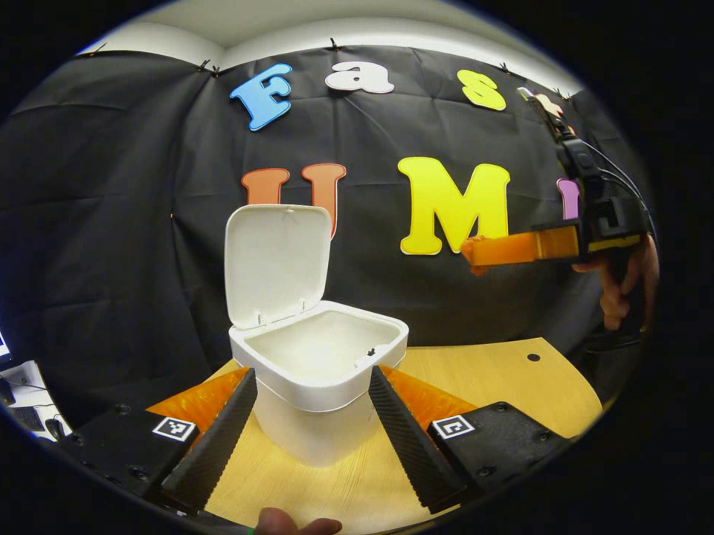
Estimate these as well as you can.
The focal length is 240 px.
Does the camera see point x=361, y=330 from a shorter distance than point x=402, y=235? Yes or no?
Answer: yes
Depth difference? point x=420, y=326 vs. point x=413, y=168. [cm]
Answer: 8.9
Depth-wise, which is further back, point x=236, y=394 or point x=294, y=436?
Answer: point x=294, y=436
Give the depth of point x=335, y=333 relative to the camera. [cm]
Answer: 42.0
